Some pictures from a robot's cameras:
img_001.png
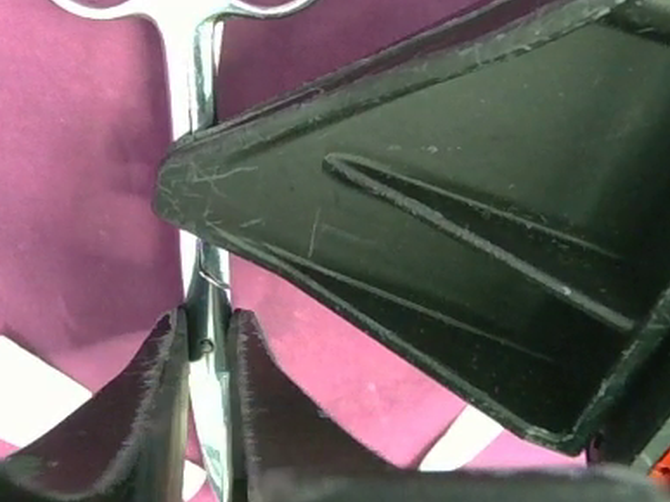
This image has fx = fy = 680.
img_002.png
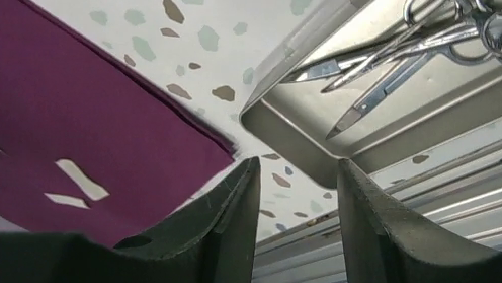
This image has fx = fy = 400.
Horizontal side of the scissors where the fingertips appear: left
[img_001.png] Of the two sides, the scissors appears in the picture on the left.
